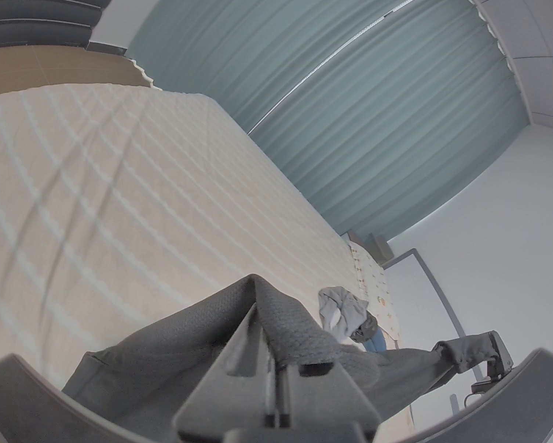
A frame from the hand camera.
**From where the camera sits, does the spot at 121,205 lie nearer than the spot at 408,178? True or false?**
true

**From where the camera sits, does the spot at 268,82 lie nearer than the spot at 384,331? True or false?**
false

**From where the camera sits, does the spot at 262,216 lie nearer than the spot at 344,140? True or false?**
true

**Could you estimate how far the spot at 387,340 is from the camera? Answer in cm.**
100.4 centimetres

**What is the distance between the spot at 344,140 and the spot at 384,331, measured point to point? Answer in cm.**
140.8 centimetres

